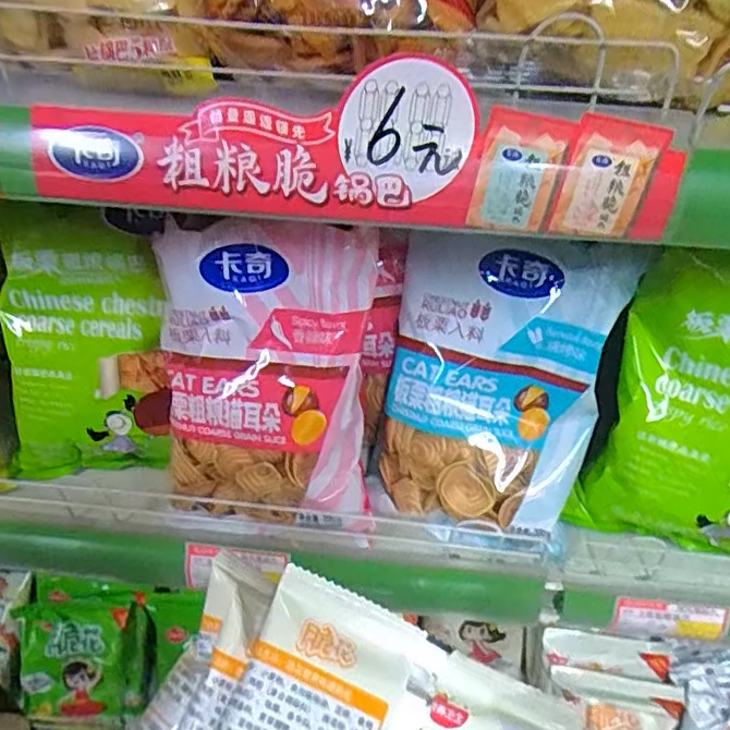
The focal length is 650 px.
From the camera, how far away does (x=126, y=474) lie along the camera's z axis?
50.1 cm

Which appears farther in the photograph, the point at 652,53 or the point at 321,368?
the point at 321,368

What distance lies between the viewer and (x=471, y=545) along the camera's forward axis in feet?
1.412

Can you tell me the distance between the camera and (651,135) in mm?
262

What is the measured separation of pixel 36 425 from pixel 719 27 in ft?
1.523

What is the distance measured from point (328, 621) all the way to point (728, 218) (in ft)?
0.772

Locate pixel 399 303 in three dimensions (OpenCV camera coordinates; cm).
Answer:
(2.3, -4.2, 44.0)

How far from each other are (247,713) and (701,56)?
31.2 cm

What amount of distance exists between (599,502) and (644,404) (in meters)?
0.073

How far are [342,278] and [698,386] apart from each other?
22.4 centimetres

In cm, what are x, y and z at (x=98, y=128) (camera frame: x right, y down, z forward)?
(-12.4, -11.0, 30.0)

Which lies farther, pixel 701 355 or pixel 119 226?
pixel 119 226

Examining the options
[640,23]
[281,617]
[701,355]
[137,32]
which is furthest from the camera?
[701,355]

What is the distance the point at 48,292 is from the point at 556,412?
351mm

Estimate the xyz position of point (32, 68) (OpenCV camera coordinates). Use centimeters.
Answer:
(-15.9, -14.2, 31.0)

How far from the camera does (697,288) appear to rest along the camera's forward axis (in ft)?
1.215

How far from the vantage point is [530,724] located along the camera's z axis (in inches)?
8.66

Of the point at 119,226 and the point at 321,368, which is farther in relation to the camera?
the point at 119,226

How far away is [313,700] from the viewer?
21.3cm

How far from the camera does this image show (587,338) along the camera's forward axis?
0.392 meters

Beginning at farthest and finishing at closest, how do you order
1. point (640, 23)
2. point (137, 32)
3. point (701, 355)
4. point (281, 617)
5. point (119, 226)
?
point (119, 226), point (701, 355), point (137, 32), point (640, 23), point (281, 617)

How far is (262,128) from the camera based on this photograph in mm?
285

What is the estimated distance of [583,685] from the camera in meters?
0.559
